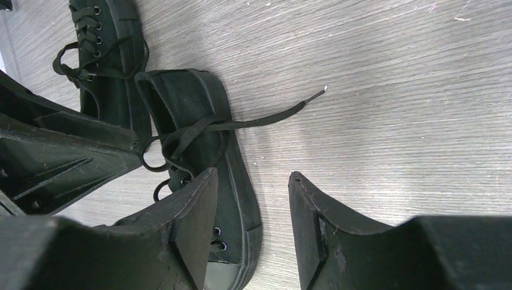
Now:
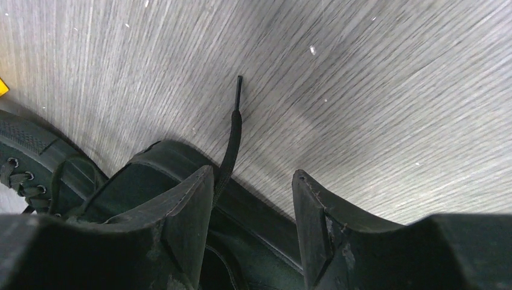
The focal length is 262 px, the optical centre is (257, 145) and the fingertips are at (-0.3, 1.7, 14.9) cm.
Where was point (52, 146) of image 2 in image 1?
[129, 21]
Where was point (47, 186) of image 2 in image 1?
[105, 42]
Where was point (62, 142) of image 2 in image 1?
[137, 23]
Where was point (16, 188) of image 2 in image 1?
[80, 26]
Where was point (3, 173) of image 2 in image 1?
[83, 12]
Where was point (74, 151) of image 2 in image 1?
[139, 36]
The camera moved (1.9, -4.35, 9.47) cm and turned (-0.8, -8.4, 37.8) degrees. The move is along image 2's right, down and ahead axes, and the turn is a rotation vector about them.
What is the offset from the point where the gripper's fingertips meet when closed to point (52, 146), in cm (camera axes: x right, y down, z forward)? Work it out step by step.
Same point in image 1: (129, 21)
Lens distortion: small
Without the rotation = (129, 21) rotated by (0.8, 8.4, -37.8) degrees = (125, 112)
Shift in x = 125 - 52 = 73 px
Pixels from centre = 125 - 257 = -132 px
Depth = (focal length · move right - pixels from centre · move ahead) / shift = (262 · 1.9 - (-132) · 9.47) / 73 = (497.8 - (-1250.04)) / 73 = 1747.84 / 73 = 23.9 cm
Right of the camera ≈ -19.0 cm
Down from the camera ≈ 0.1 cm
Offset = (right, down, depth) - fingertips = (-19.0, 0.1, 23.9) - (-0.3, 1.7, 14.9) = (-18.7, -1.6, 9.0) cm
Would closing now pinch that exact spot? no
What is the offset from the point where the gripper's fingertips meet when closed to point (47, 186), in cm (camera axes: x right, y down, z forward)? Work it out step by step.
Same point in image 1: (105, 42)
Lens distortion: small
Without the rotation = (105, 42) rotated by (0.8, 8.4, -37.8) degrees = (121, 141)
Shift in x = 121 - 47 = 74 px
Pixels from centre = 121 - 257 = -136 px
Depth = (focal length · move right - pixels from centre · move ahead) / shift = (262 · 1.9 - (-136) · 9.47) / 74 = (497.8 - (-1287.92)) / 74 = 1785.72 / 74 = 24.1 cm
Right of the camera ≈ -19.6 cm
Down from the camera ≈ 3.9 cm
Offset = (right, down, depth) - fingertips = (-19.6, 3.9, 24.1) - (-0.3, 1.7, 14.9) = (-19.3, 2.2, 9.2) cm
Would closing now pinch that exact spot? no
